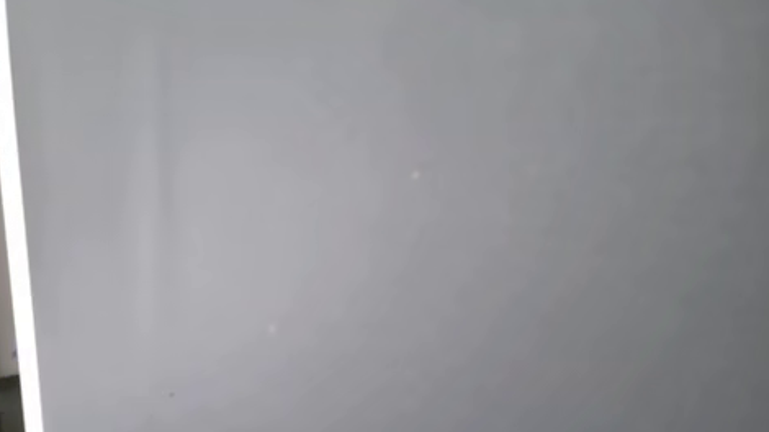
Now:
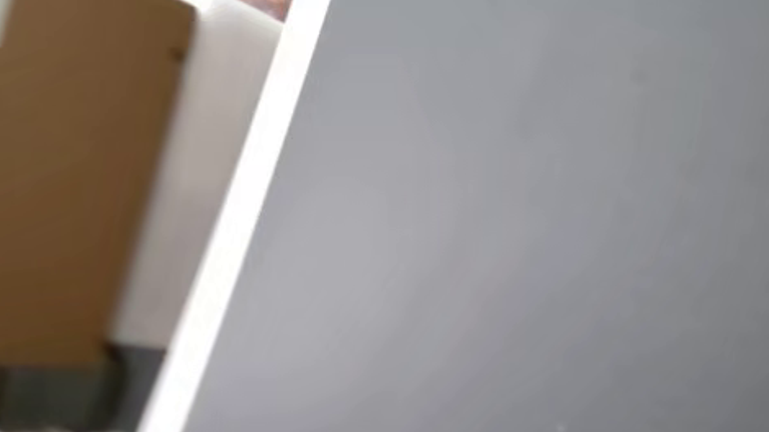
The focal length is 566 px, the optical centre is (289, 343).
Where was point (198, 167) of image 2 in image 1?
hidden
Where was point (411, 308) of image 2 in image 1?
[141, 245]
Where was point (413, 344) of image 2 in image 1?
[155, 284]
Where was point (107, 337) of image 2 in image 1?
out of view
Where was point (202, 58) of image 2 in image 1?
out of view
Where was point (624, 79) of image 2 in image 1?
out of view
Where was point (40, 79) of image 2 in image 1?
out of view
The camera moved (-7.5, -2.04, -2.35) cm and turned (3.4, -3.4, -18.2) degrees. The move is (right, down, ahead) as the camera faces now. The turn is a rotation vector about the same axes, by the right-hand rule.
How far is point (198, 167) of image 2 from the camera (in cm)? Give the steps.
Match in image 1: hidden, so can't triangulate
Depth by eye ≈ 57.6 cm
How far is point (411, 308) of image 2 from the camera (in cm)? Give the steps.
Match in image 1: (141, 245)
Lens distortion: small
With the camera's turn undone = (141, 245) rotated by (-3.4, 3.4, 18.2) degrees = (209, 245)
Shift in x = 209 − 411 = -202 px
Pixels from centre = 209 − 289 = -80 px
Depth = (focal length × move right − pixels from centre × move ahead) ÷ shift = (566 × (-7.5) − (-80) × (-2.35)) ÷ (-202) = (-4245 − 188) ÷ (-202) = -4433 ÷ (-202) = 21.9 cm
